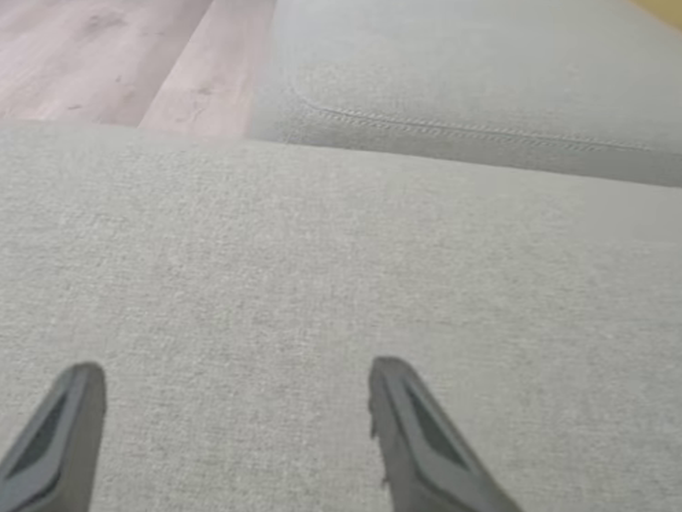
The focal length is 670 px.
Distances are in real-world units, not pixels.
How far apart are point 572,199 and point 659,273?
0.281 ft

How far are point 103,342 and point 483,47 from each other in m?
0.581

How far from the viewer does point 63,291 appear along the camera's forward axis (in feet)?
0.878

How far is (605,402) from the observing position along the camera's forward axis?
255 mm

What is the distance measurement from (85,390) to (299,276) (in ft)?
0.678

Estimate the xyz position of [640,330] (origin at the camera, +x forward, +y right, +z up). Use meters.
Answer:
(0.297, 0.122, -0.032)

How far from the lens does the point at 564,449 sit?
0.765 feet

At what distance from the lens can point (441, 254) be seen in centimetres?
33.0

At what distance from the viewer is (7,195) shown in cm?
33.5

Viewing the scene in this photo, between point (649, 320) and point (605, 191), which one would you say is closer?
point (649, 320)

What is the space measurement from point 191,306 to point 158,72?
1503mm

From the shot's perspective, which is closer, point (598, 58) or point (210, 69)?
point (598, 58)

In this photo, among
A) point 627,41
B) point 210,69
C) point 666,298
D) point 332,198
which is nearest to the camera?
point 666,298

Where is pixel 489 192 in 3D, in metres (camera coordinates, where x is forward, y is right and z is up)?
(0.408, 0.083, 0.035)

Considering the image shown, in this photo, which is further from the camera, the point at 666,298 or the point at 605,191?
the point at 605,191

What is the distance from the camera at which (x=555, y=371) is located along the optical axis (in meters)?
0.267

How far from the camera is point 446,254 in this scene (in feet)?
1.084

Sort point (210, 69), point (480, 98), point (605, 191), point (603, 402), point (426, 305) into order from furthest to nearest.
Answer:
1. point (210, 69)
2. point (480, 98)
3. point (605, 191)
4. point (426, 305)
5. point (603, 402)

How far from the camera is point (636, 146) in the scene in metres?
0.640

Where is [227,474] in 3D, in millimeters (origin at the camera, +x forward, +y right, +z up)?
(203, -35, -68)

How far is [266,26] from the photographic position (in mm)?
2114

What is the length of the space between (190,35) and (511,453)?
1902 millimetres

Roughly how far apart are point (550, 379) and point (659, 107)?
0.497m
